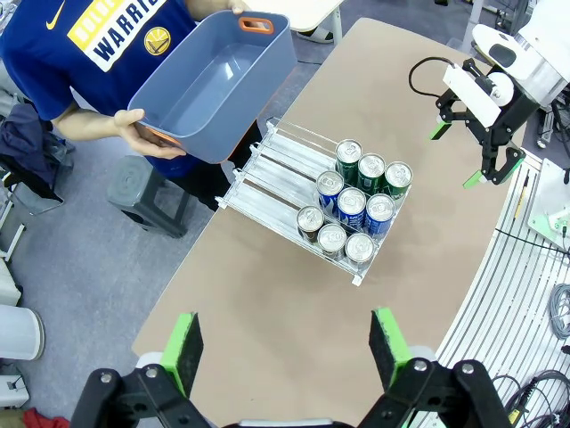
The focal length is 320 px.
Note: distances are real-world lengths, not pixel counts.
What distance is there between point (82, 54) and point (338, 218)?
58.9 cm

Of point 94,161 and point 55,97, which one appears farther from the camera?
point 94,161

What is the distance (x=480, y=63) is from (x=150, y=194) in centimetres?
146.5

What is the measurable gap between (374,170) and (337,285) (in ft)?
0.830

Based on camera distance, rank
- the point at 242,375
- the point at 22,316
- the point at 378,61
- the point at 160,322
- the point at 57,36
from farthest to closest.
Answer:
the point at 22,316 > the point at 378,61 > the point at 160,322 > the point at 242,375 > the point at 57,36

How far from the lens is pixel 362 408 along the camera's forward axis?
1.875ft

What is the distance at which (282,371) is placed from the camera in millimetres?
628

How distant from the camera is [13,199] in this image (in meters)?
2.200

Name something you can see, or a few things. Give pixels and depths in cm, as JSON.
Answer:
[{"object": "table", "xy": [268, 358], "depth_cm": 64.2}]

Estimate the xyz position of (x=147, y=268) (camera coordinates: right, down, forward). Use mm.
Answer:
(-809, 305, 1739)

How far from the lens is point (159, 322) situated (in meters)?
0.713

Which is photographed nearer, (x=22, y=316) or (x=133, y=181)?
(x=133, y=181)

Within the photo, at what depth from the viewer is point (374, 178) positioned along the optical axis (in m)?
0.573

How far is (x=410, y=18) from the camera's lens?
2.031 m

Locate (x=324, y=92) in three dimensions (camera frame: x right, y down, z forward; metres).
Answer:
(0.104, -0.333, 0.814)

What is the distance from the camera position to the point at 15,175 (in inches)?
61.24

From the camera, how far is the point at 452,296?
60.5 cm

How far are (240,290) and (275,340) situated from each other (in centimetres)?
13.7
